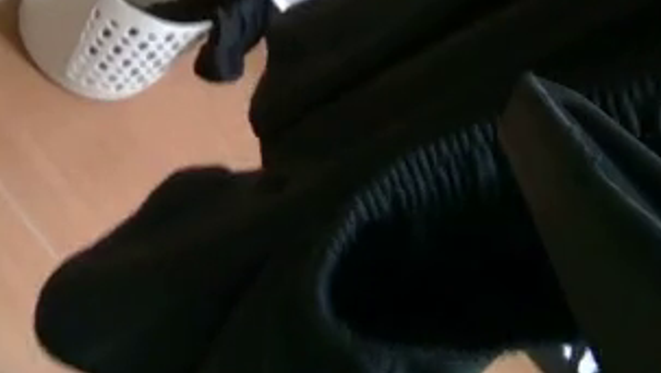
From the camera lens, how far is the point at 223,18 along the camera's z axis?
1204mm

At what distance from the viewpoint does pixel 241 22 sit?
123.8 cm

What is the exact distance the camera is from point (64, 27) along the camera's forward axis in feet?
3.89

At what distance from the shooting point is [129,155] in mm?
1367

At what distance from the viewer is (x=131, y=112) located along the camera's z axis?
141.0 cm

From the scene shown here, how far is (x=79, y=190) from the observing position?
1261 millimetres

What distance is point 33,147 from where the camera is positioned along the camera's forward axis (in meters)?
1.23

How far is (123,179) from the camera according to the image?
1.33 m

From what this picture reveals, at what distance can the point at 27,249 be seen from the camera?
115.0 centimetres
